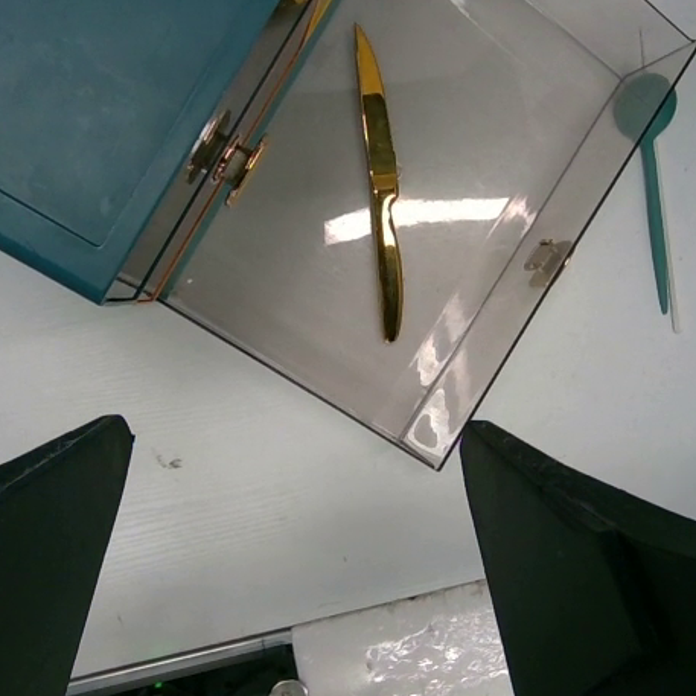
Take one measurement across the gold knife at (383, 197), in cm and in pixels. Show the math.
Real size: about 20.3 cm
Endpoints: (369, 40), (397, 336)
Size in pixels = sqrt((397 - 369)^2 + (336 - 40)^2) = 297 px
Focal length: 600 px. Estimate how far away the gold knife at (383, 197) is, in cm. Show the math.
Distance = focal length * real size / size in pixels = 600 * 20.3 / 297 = 41.0 cm
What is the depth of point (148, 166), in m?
0.170
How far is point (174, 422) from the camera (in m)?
0.410
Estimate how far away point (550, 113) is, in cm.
43.3
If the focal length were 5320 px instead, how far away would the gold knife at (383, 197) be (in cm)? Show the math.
Distance = focal length * real size / size in pixels = 5320 * 20.3 / 297 = 363.6 cm
